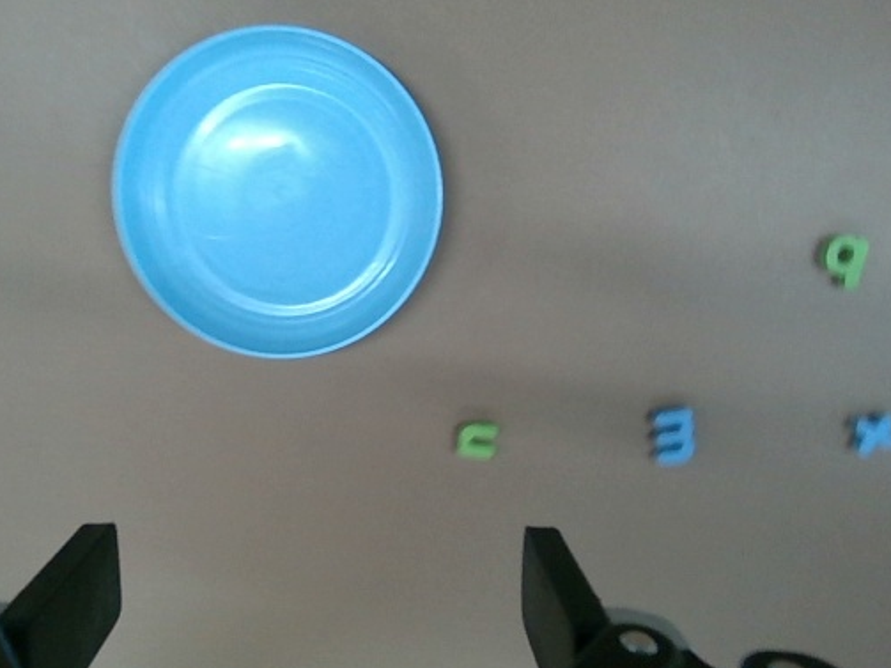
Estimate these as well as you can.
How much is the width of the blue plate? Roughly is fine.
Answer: 8 inches
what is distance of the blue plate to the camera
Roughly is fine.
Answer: 17 inches
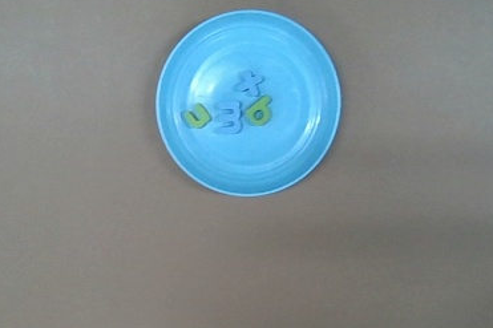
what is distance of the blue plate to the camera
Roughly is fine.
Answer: 22 inches
